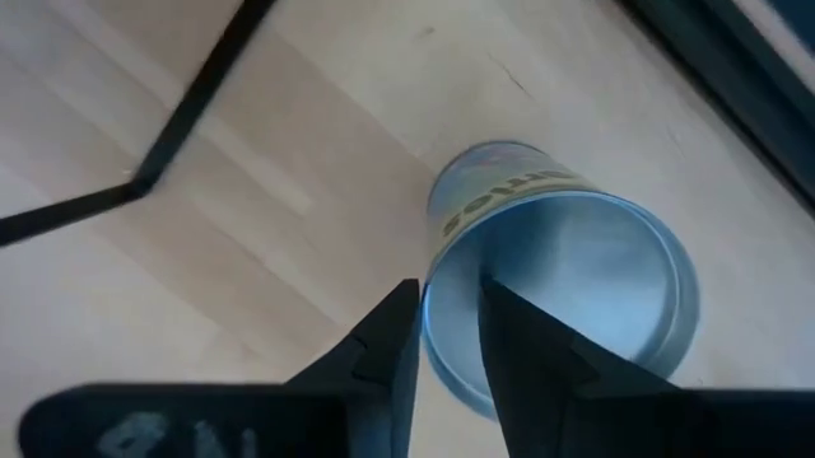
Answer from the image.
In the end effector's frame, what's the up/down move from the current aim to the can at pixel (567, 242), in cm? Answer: Go 1.3 cm up.
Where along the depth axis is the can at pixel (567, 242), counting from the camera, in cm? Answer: 10.9 cm, roughly.
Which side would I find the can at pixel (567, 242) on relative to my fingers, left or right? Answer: I'm going with right.
